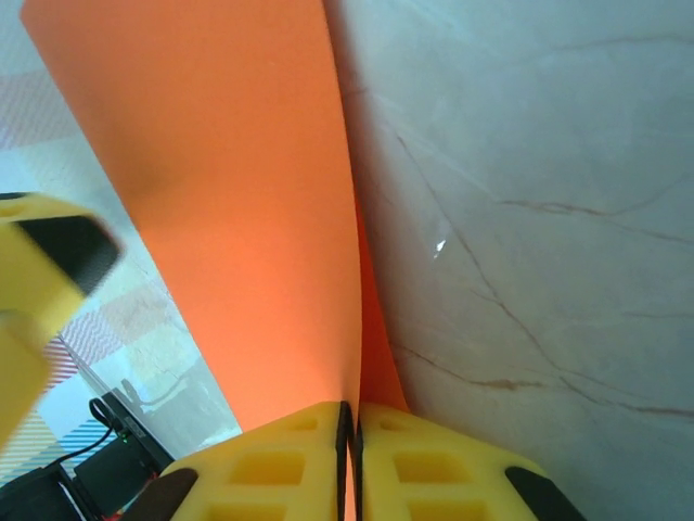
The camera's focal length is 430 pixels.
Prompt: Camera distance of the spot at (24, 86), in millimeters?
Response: approx. 172 millimeters

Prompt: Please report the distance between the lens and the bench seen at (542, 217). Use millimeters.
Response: approx. 51 millimeters

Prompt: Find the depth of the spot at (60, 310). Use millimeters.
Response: approx. 129 millimeters

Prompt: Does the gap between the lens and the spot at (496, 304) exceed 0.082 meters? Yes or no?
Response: no

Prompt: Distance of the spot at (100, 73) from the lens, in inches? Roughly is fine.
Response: approx. 5 inches

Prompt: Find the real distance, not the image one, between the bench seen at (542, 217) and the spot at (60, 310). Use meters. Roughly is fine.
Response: approx. 0.14 meters

